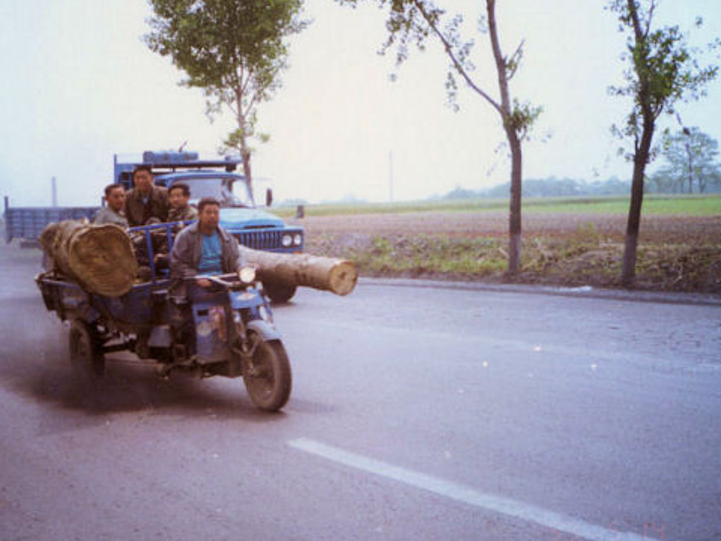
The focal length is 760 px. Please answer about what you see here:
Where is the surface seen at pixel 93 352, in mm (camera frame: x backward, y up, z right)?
(-8242, -897, -2920)

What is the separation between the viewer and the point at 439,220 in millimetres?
50566

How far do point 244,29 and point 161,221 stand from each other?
60.2ft

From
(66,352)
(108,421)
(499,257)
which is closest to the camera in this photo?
(108,421)

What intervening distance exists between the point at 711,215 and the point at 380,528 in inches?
1651

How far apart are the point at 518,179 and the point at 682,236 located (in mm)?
10892

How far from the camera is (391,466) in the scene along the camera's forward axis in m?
4.98

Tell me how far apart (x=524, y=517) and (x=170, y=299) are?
4.02 metres

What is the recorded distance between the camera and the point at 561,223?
4093 cm

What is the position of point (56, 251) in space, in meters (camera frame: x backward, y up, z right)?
(-7.98, 0.20, -3.22)

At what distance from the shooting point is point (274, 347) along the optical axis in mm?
6292

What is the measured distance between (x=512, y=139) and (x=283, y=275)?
1177 cm

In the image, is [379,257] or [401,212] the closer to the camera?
[379,257]

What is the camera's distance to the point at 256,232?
13.4m

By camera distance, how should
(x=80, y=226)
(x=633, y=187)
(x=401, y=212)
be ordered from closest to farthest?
(x=80, y=226) < (x=633, y=187) < (x=401, y=212)

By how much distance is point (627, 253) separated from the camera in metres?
15.8

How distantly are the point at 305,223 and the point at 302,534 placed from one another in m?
46.1

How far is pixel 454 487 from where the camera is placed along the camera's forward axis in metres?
4.56

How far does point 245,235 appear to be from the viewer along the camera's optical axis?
13.2 metres

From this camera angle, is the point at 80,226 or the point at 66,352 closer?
the point at 80,226

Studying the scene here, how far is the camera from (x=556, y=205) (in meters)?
77.2

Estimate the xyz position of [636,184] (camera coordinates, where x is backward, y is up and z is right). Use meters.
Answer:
(-16.08, 1.83, 5.84)

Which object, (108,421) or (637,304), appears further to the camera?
(637,304)
